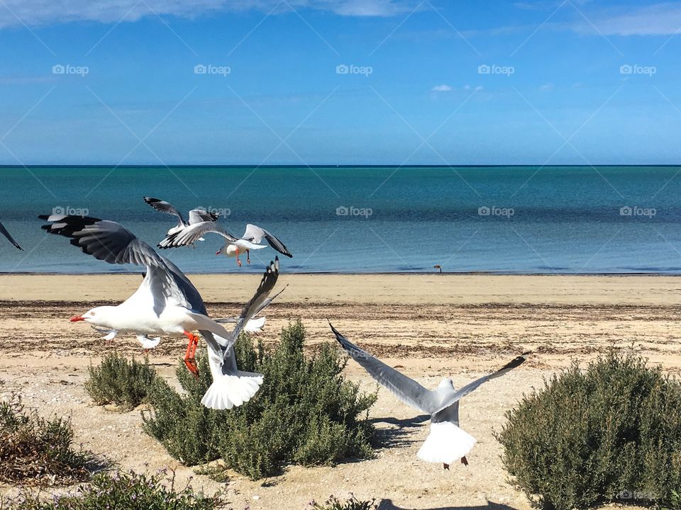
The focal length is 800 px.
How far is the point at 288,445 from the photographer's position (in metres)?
7.45

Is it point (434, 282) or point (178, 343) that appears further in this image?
point (434, 282)

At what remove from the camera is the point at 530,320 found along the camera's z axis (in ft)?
54.7

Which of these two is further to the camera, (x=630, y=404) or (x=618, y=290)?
(x=618, y=290)

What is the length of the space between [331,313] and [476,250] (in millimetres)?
18242

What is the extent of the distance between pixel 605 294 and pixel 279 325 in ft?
32.2

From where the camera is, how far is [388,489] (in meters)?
7.00

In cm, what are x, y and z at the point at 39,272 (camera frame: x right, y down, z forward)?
(-978, 56, 2588)

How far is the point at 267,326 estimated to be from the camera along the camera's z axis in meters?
15.2

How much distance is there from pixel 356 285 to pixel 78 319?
1795 cm

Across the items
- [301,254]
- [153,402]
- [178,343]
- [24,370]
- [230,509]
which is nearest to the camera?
[230,509]

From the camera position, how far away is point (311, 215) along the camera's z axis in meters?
56.1

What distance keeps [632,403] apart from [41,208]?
57.4m

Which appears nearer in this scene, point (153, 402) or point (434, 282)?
point (153, 402)

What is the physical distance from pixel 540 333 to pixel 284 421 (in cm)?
868

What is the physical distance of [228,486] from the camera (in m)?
6.96

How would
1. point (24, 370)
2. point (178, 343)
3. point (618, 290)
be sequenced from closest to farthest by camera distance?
point (24, 370) → point (178, 343) → point (618, 290)

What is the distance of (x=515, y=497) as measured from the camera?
270 inches

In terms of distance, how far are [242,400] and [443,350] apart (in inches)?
349

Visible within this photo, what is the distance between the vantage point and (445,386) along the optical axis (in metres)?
5.39

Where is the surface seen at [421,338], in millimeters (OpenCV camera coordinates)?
(1437, 1488, 14219)

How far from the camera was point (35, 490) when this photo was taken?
6.75 m

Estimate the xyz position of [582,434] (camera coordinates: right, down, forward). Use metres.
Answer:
(1.97, 1.47, 6.49)
